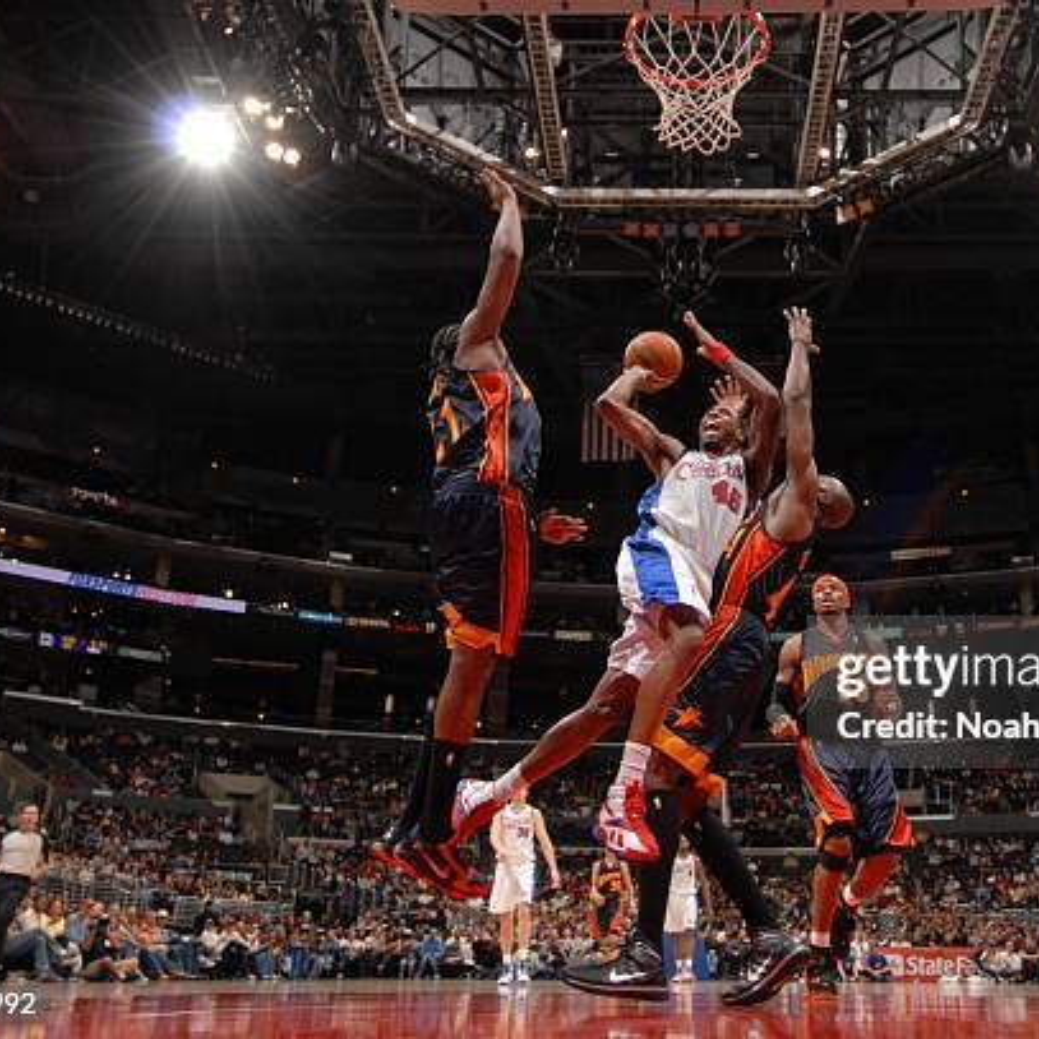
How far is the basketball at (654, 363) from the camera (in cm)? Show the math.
Opposite edges: (622, 359), (684, 359)
Actual size ≈ 23.2 cm
Apparent size = 684 − 622 = 62 px
Focal length ≈ 1230 px
Depth = focal length × actual size ÷ apparent size = 1230 × 23.2 ÷ 62 = 460.3 cm
